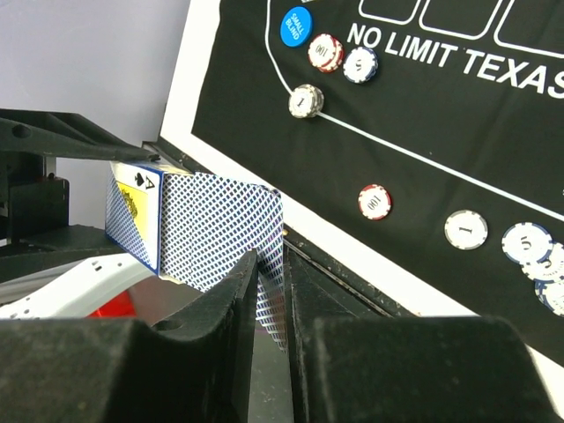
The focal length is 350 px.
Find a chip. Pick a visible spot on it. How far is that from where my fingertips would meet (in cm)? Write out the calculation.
Where the fingertips would meet: pixel (270, 259), depth ~ 14.9 cm
Chip: pixel (527, 244), depth ~ 32.1 cm
Forward = object depth - fingertip depth = 32.1 - 14.9 = 17.2 cm
Right of the fingertips ~ 23.4 cm
Down from the fingertips ~ 1.0 cm
Straight-line distance = sqrt(forward**2 + right**2 + down**2) = sqrt(17.2**2 + 23.4**2 + 1.0**2) = 29.1 cm
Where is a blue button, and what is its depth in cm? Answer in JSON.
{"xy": [296, 25], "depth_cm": 46.2}
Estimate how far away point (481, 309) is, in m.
0.357
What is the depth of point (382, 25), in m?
0.397
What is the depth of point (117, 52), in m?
0.601
